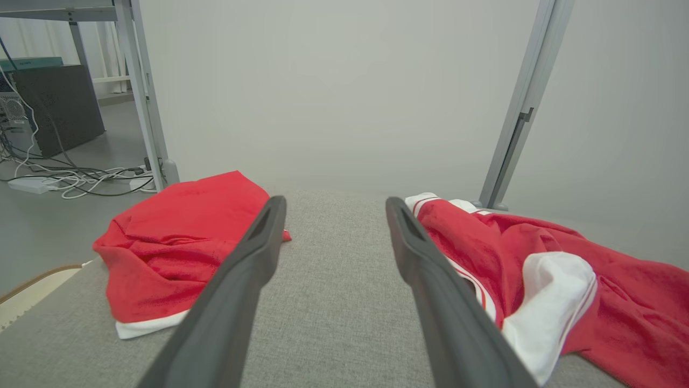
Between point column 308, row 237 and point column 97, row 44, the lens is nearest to point column 308, row 237.
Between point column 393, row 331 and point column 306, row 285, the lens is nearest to point column 393, row 331.
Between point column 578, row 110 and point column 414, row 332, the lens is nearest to point column 414, row 332.
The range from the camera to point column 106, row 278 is 26.2 cm.
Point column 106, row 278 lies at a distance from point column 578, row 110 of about 89.4 cm.
